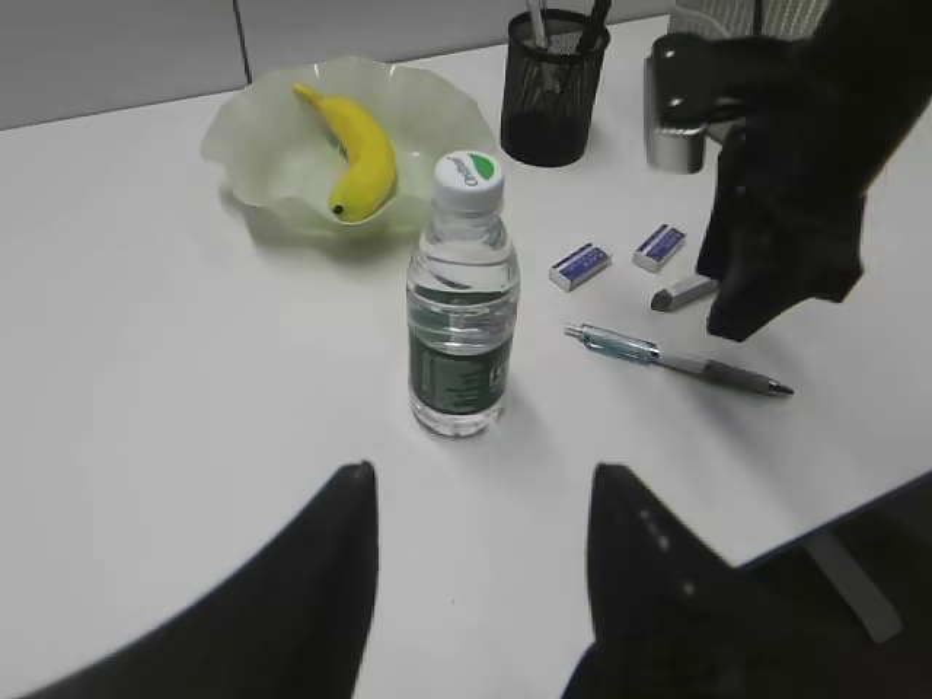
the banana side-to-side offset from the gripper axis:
Left: 3.0 inches.
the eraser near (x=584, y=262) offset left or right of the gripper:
Right: 3.2 inches.
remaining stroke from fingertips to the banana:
16.3 inches.
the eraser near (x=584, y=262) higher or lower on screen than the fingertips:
Higher.
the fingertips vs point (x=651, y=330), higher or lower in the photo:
Lower.
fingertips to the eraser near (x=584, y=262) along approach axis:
15.7 inches.
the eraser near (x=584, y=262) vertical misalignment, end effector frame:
Down: 2.7 inches.
